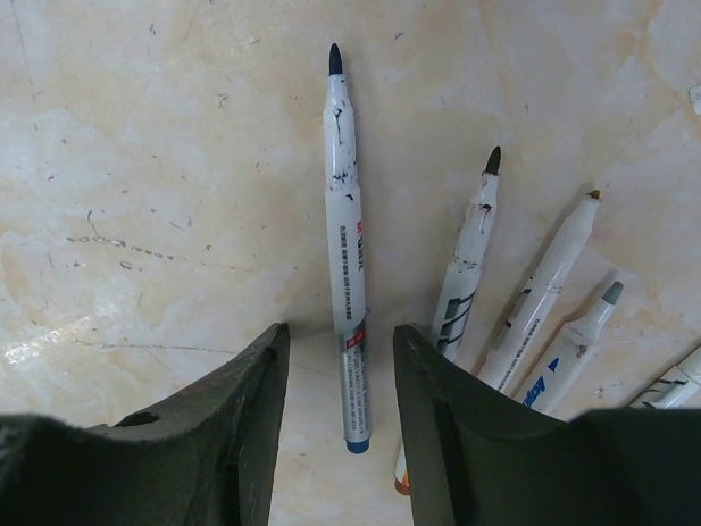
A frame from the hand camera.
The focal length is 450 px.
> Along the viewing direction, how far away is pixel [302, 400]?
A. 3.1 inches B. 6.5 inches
B. 6.5 inches
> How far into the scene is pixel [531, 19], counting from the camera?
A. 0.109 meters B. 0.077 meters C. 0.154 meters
A. 0.109 meters
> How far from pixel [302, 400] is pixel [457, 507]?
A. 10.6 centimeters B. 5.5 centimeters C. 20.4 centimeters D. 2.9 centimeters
A. 10.6 centimeters
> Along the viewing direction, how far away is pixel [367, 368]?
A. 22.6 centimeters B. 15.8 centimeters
B. 15.8 centimeters
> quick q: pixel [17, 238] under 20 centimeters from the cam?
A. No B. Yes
B. Yes
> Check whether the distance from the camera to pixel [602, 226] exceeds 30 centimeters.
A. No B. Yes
A. No
